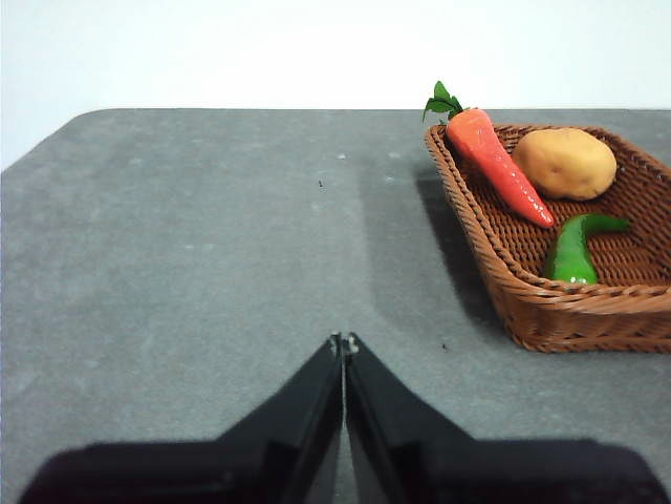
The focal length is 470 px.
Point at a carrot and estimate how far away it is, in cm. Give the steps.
Position in the image: (493, 158)
Opposite edges: (435, 87), (548, 226)
Span in pixels = √((548 - 435)² + (226 - 87)²) = 179 px
Physical span ≈ 17.0 cm
Distance = focal length · physical span / span in pixels = 470 · 17.0 / 179 = 44.6 cm
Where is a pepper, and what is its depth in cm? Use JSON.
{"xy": [576, 251], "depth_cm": 31.7}
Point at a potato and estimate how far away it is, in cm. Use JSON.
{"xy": [565, 162], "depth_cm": 42.2}
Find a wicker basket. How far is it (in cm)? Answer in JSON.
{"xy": [545, 305], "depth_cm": 24.6}
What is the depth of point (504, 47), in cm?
70.4
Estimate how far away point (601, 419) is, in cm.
25.9
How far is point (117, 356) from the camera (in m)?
0.28
